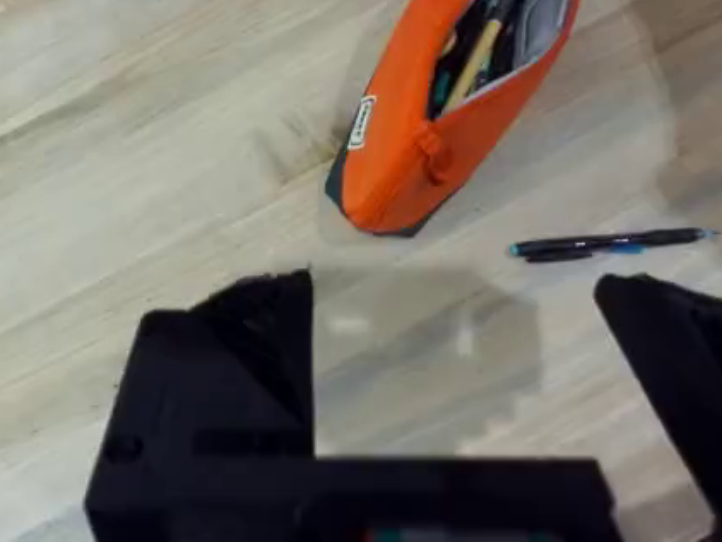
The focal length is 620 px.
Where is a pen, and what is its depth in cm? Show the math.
Pixel: (555, 250)
Opposite edges: (512, 254), (716, 234)
Span in the image = sqrt((716 - 512)^2 + (254 - 234)^2) = 205 px
Real span: about 15.0 cm
Distance = focal length * real span / span in the image = 620 * 15.0 / 205 = 45.4 cm
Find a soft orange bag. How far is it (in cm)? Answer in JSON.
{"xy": [411, 156], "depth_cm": 38.4}
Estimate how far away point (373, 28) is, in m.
0.480
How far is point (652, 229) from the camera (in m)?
0.456
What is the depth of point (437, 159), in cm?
38.9
